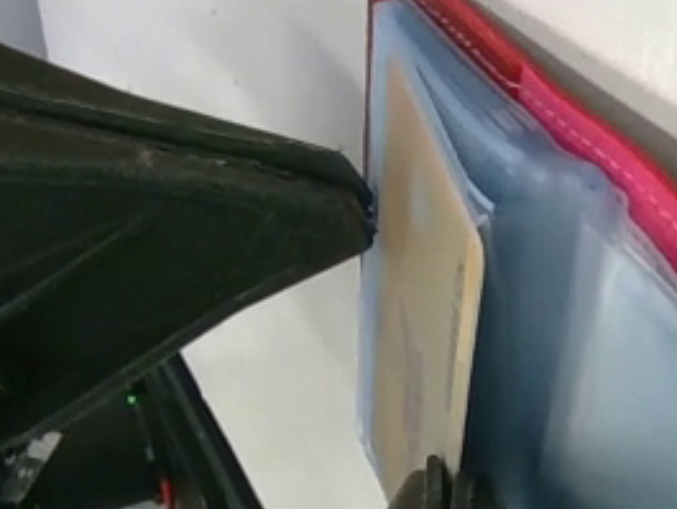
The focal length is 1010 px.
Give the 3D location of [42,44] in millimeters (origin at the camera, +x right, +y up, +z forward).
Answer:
(-193, 136, 718)

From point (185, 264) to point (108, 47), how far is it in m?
0.309

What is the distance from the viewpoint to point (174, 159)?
0.561 ft

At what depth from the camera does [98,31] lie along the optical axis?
0.485m

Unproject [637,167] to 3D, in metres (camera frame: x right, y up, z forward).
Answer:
(0.035, 0.010, 0.114)

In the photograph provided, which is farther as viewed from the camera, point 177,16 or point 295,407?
point 177,16

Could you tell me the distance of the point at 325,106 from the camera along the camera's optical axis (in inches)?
8.81

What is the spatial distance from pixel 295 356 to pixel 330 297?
4.6cm

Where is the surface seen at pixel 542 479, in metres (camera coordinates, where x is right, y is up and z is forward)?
(0.027, -0.030, 0.130)

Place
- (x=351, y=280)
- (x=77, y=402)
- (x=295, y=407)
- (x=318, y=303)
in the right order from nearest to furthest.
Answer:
(x=77, y=402), (x=351, y=280), (x=318, y=303), (x=295, y=407)

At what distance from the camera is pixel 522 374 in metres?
0.131

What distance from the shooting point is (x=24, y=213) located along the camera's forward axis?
0.569 feet

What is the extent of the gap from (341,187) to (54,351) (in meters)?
0.060

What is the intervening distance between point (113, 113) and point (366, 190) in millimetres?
43

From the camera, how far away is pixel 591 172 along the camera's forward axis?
0.119 meters

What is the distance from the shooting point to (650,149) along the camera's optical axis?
0.395 feet

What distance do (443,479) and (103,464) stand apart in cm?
40.3

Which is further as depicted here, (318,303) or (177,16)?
(177,16)

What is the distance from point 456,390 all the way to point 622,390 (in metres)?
0.033

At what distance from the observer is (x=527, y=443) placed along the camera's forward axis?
0.435 ft

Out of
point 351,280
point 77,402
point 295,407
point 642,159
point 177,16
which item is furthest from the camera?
point 177,16

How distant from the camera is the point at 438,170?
140mm

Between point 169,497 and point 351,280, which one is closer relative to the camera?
point 351,280
